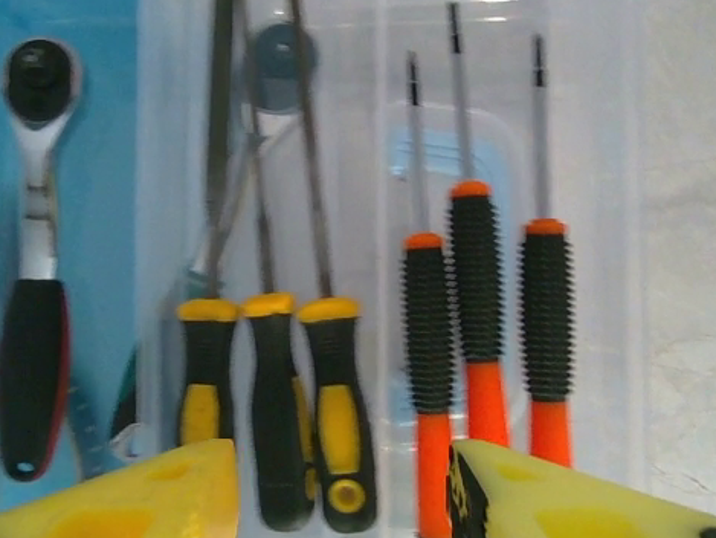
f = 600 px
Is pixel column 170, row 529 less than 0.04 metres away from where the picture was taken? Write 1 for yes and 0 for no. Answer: 0
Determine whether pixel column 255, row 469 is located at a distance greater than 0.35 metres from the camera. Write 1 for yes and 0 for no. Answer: 0
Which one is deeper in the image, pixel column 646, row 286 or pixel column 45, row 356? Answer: Pixel column 646, row 286
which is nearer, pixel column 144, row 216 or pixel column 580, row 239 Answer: Pixel column 144, row 216
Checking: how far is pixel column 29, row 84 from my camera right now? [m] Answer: 0.193 metres
